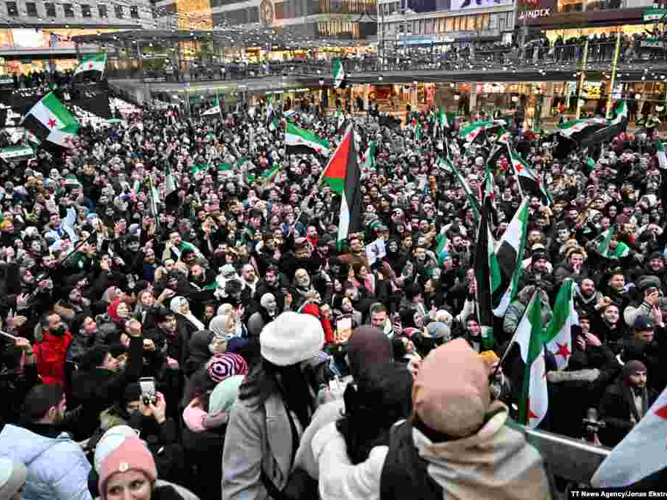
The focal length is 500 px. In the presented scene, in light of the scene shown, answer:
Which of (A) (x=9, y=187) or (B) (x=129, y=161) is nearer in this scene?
(A) (x=9, y=187)

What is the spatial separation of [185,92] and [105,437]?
36.5 metres

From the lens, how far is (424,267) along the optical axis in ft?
25.2

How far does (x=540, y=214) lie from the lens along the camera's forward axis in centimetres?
947

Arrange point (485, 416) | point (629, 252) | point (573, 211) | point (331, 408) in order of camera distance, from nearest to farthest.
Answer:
point (485, 416) → point (331, 408) → point (629, 252) → point (573, 211)

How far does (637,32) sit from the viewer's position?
34.1m

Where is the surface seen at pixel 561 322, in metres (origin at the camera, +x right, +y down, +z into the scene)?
(1.95, 0.62, 4.26)

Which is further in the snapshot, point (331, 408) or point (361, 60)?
point (361, 60)

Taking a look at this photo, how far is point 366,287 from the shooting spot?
22.9 ft

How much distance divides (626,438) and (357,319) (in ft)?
13.3

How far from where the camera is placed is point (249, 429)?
2.13m

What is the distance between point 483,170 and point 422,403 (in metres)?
13.1

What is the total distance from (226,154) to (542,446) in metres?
16.5

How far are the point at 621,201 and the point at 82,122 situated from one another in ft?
83.2

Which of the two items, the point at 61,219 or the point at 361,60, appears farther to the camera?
the point at 361,60

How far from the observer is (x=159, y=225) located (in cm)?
958

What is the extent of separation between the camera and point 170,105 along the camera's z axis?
32.4 meters

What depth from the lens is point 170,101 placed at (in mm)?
35102

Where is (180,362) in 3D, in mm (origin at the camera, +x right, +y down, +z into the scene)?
(-1527, 1126, 5046)

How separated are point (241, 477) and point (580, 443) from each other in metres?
1.34

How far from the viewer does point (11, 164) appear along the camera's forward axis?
1619 cm

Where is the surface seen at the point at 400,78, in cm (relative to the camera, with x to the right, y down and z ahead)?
(501, -1287, 3767)

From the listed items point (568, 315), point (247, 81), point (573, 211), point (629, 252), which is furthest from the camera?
point (247, 81)
